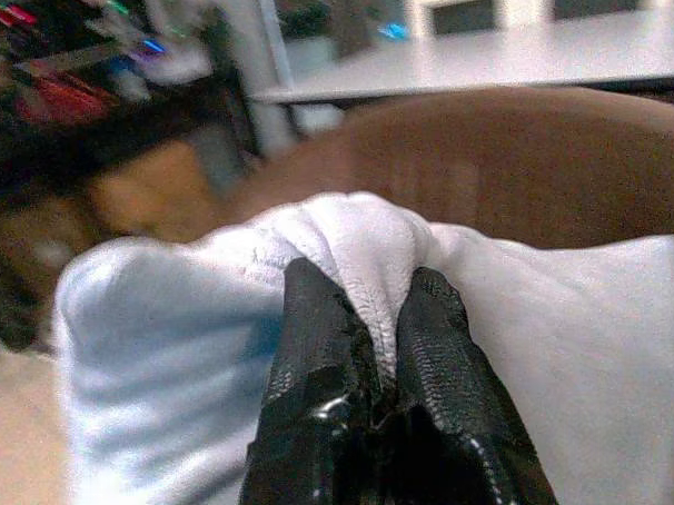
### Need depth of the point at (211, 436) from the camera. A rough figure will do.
Close to 92 mm.

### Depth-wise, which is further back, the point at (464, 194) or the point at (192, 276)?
The point at (464, 194) is deeper.

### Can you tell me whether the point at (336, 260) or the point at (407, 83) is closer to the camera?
It's the point at (336, 260).

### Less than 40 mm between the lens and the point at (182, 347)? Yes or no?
no

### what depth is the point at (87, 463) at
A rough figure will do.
The depth is 92 mm.

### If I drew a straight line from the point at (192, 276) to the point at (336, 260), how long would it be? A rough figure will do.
Roughly 26 mm.

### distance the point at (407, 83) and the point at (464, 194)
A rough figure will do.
~340 mm

